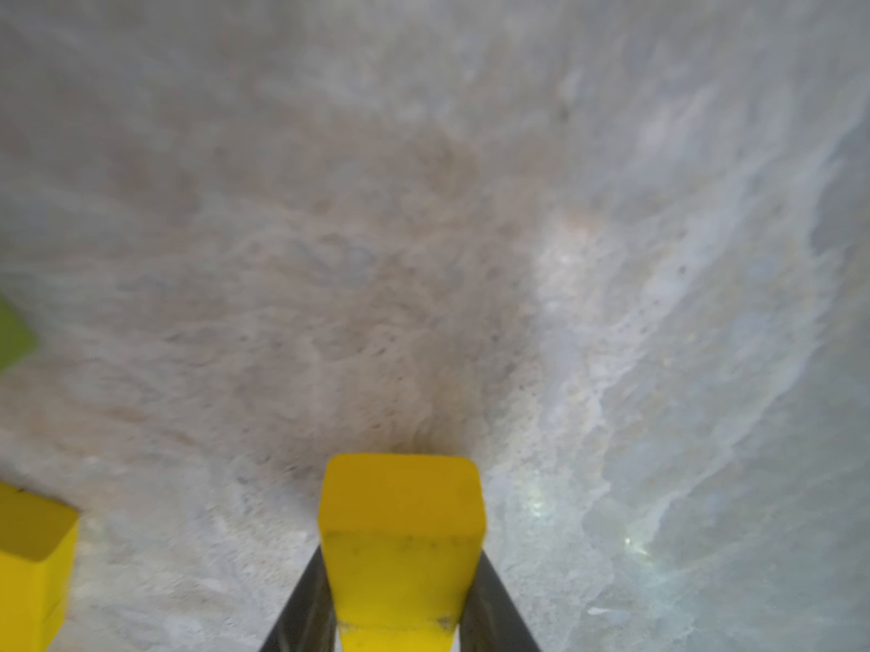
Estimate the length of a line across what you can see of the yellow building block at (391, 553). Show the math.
Real span ≈ 3.0 cm
Edge pixels: (323, 553), (480, 553)
Span in pixels = 480 − 323 = 157 px
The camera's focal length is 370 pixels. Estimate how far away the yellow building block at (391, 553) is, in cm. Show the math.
Distance = focal length × real span / span in pixels = 370 × 3.0 / 157 = 7.1 cm
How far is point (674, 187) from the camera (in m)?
0.054
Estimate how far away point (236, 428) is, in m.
0.086
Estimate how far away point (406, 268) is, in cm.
6.2
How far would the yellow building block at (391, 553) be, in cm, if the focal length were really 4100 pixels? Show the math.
Distance = focal length × real span / span in pixels = 4100 × 3.0 / 157 = 78.3 cm
